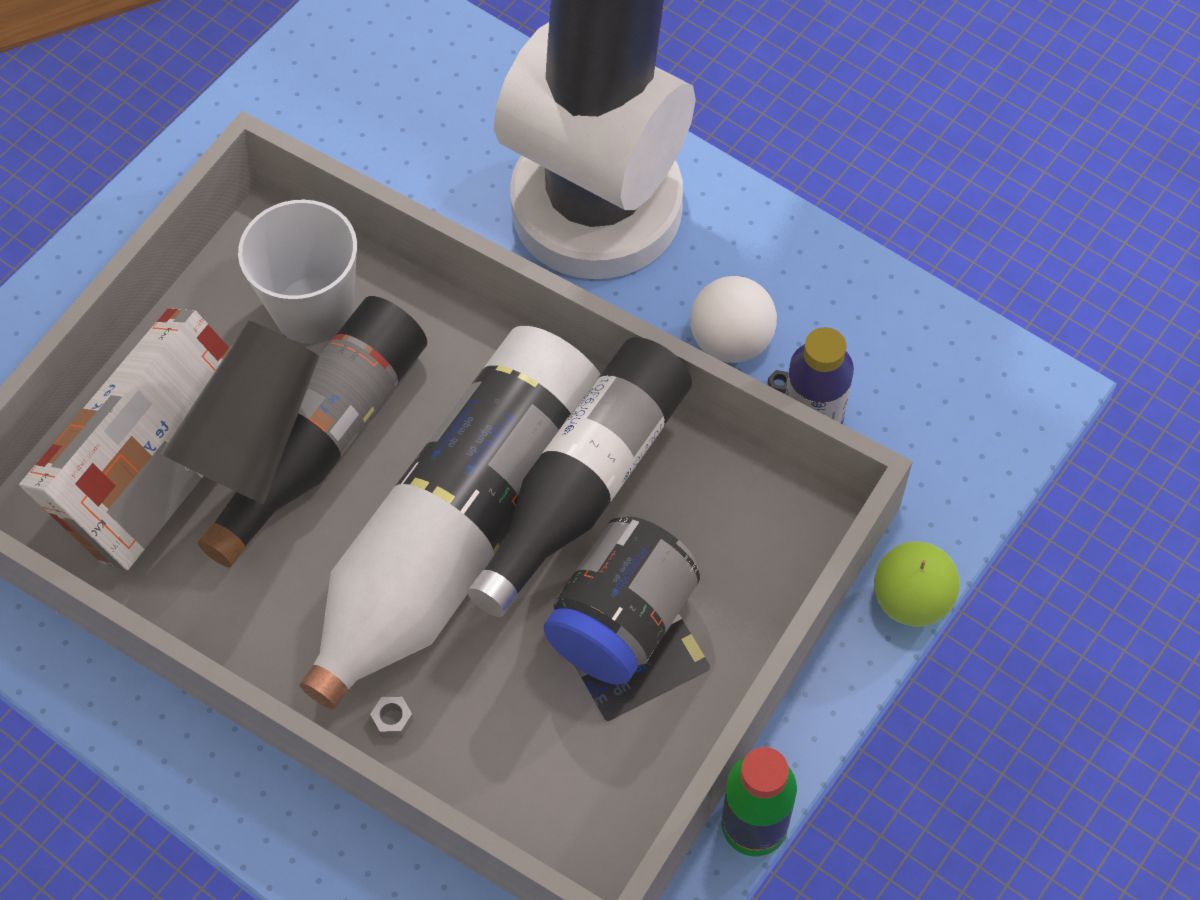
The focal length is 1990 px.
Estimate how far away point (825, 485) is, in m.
1.50
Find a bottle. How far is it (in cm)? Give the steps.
Location: (822, 373)
Edge pixels: (813, 408), (829, 328)
Span in pixels = √((829 - 813)² + (408 - 328)²) = 82 px
Physical span ≈ 6.3 cm
Depth = focal length × physical span / span in pixels = 1990 × 6.3 / 82 = 152.9 cm
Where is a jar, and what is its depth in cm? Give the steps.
Location: (622, 599)
Edge pixels: (576, 666), (668, 532)
Span in pixels = √((668 - 576)² + (666 - 532)²) = 163 px
Physical span ≈ 11.5 cm
Depth = focal length × physical span / span in pixels = 1990 × 11.5 / 163 = 140.4 cm
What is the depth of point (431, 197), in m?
1.63
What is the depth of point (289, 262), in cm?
156.8
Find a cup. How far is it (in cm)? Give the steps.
Location: (246, 412)
Edge pixels: (211, 479), (283, 336)
Span in pixels = √((283 - 211)² + (479 - 336)²) = 160 px
Physical span ≈ 11.2 cm
Depth = focal length × physical span / span in pixels = 1990 × 11.2 / 160 = 139.3 cm
